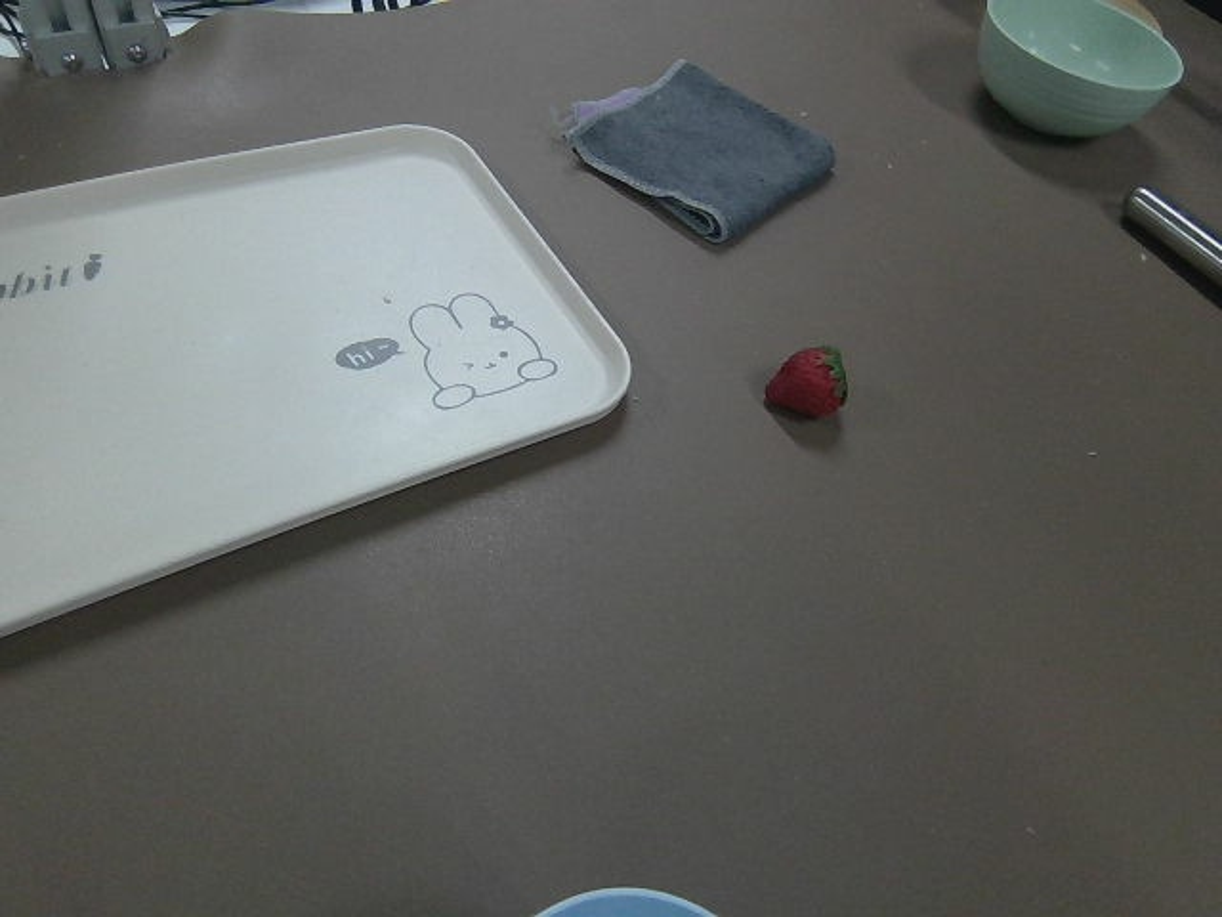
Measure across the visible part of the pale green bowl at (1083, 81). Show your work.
True size: about 13.0 cm
Edge pixels: (982, 68), (1182, 68)
Size in pixels = 1182 - 982 = 200 px
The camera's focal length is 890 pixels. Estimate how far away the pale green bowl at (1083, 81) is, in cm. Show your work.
Depth = focal length * true size / size in pixels = 890 * 13.0 / 200 = 57.9 cm
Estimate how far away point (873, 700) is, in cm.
33.0
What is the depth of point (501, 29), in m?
0.59
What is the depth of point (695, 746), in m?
0.31
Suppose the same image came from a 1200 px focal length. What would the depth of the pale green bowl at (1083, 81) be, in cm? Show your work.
Depth = focal length * true size / size in pixels = 1200 * 13.0 / 200 = 78.0 cm
